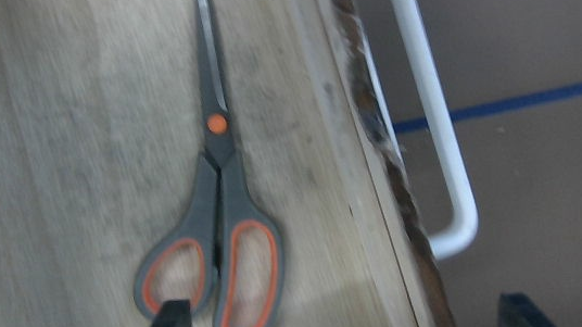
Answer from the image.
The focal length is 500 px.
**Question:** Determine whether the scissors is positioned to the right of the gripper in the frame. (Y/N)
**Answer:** N

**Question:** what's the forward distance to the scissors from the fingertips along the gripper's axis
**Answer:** 10.7 centimeters

